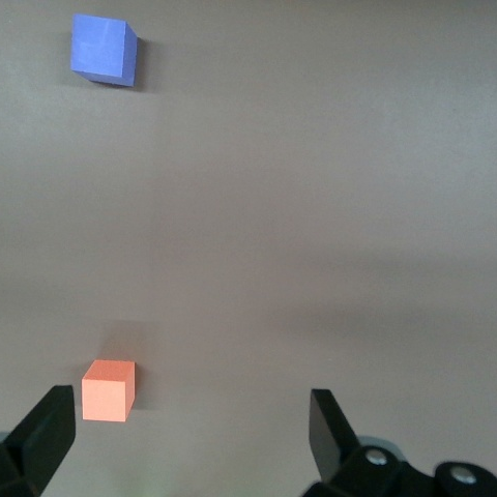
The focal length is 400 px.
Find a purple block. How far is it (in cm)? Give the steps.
Location: (105, 49)
Endpoints: (71, 48), (136, 52)
Span in pixels = √((136 − 71)² + (52 − 48)²) = 65 px
Real span ≈ 7.5 cm
Distance from the camera = focal length × real span / span in pixels = 400 × 7.5 / 65 = 46.2 cm
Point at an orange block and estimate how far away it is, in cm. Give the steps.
Location: (109, 390)
Endpoints: (107, 420), (109, 360)
Span in pixels = √((109 − 107)² + (420 − 360)²) = 60 px
Real span ≈ 8.3 cm
Distance from the camera = focal length × real span / span in pixels = 400 × 8.3 / 60 = 55.3 cm
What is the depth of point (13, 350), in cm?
60.0
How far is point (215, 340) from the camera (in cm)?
59.6
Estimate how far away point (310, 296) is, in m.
0.58
